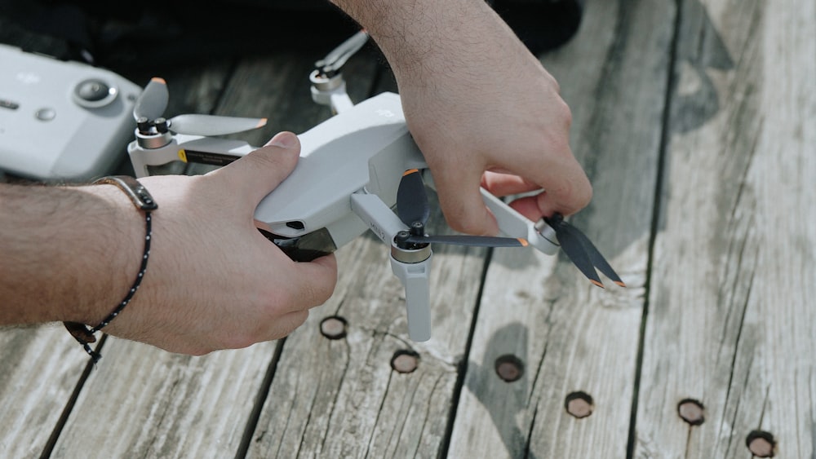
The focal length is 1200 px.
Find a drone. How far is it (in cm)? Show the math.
Location: (352, 186)
Endpoints: (135, 108), (621, 284)
Size in the image = sqrt((621 - 135)^2 + (284 - 108)^2) = 517 px
True size: about 22.3 cm
Depth = focal length * true size / size in the image = 1200 * 22.3 / 517 = 51.8 cm
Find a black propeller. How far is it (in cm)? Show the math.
Location: (421, 213)
Endpoints: (396, 200), (524, 245)
Size in the image = sqrt((524 - 396)^2 + (245 - 200)^2) = 136 px
True size: about 5.4 cm
Depth = focal length * true size / size in the image = 1200 * 5.4 / 136 = 47.6 cm
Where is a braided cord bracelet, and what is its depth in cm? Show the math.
Location: (147, 208)
Endpoints: (91, 359), (142, 185)
Size in the image = sqrt((142 - 91)^2 + (359 - 185)^2) = 181 px
True size: about 7.0 cm
Depth = focal length * true size / size in the image = 1200 * 7.0 / 181 = 46.4 cm
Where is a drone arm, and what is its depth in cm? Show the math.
Location: (401, 261)
Endpoints: (370, 194), (429, 337)
Size in the image = sqrt((429 - 370)^2 + (337 - 194)^2) = 155 px
True size: about 6.3 cm
Depth = focal length * true size / size in the image = 1200 * 6.3 / 155 = 48.8 cm
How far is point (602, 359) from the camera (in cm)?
55.9
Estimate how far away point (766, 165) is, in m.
0.64
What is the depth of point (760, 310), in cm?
57.6
